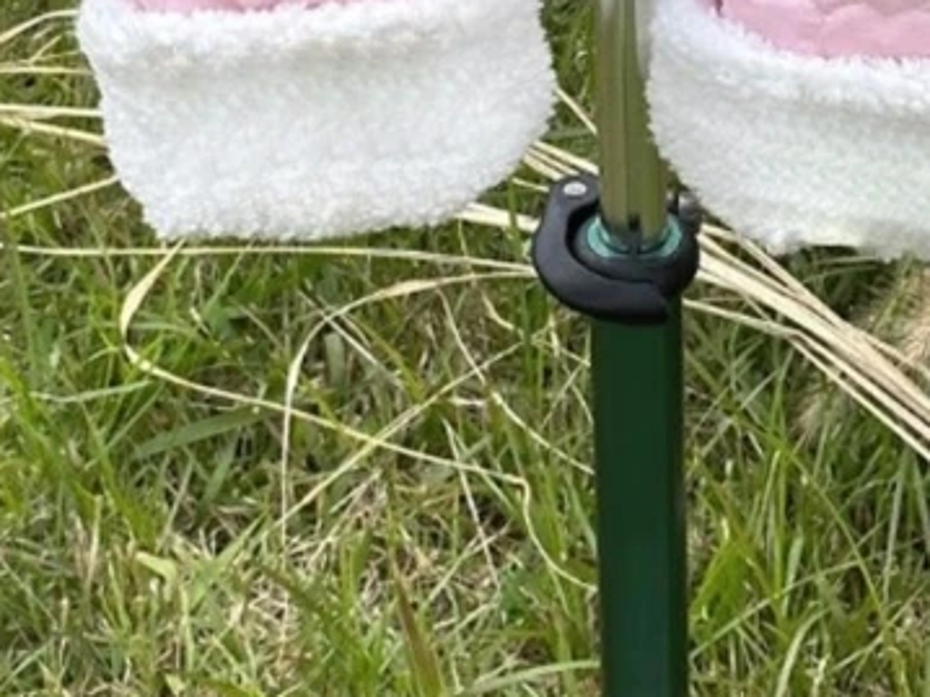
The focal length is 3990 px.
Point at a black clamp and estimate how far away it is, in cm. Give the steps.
Position in the image: (604, 268)
Opposite edges: (537, 234), (692, 283)
Size in pixels = √((692 − 537)² + (283 − 234)²) = 163 px
Actual size ≈ 5.4 cm
Depth = focal length × actual size / size in pixels = 3990 × 5.4 / 163 = 132.2 cm
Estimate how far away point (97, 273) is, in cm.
205.1
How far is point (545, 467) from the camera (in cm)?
191.9
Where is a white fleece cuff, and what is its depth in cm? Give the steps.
Position in the image: (325, 102)
Opposite edges: (107, 133), (547, 71)
Size in pixels = √((547 − 107)² + (133 − 71)²) = 444 px
Actual size ≈ 13.7 cm
Depth = focal length × actual size / size in pixels = 3990 × 13.7 / 444 = 123.1 cm
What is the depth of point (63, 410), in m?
1.99
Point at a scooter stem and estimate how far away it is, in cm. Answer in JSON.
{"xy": [633, 397], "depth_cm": 137.2}
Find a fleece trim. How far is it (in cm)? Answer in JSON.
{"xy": [874, 136], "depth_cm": 121.3}
